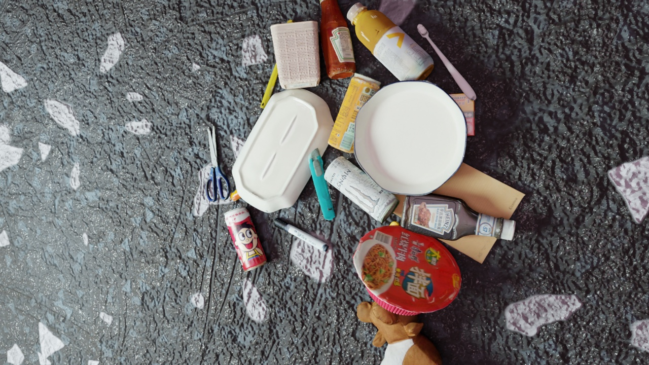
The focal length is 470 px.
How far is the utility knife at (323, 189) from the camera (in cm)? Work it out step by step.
Edge pixels: (313, 150), (328, 220)
Real size parallel to the image plane ≈ 14.4 cm
Size in the image = sqrt((328 - 313)^2 + (220 - 150)^2) = 72 px
Distance from the camera = focal length * real size / size in the image = 470 * 14.4 / 72 = 94.0 cm
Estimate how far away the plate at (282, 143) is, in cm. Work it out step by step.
Edge pixels: (314, 93), (252, 205)
Real size parallel to the image plane ≈ 26.2 cm
Size in the image = sqrt((314 - 252)^2 + (205 - 93)^2) = 128 px
Distance from the camera = focal length * real size / size in the image = 470 * 26.2 / 128 = 96.2 cm
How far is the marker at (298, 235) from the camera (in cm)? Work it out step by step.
Edge pixels: (273, 220), (327, 249)
Real size parallel to the image plane ≈ 12.8 cm
Size in the image = sqrt((327 - 273)^2 + (249 - 220)^2) = 61 px
Distance from the camera = focal length * real size / size in the image = 470 * 12.8 / 61 = 98.6 cm
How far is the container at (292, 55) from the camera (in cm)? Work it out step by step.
Edge pixels: (294, 22), (294, 88)
Real size parallel to the image plane ≈ 12.9 cm
Size in the image = 88 - 22 = 66 px
Distance from the camera = focal length * real size / size in the image = 470 * 12.9 / 66 = 91.9 cm
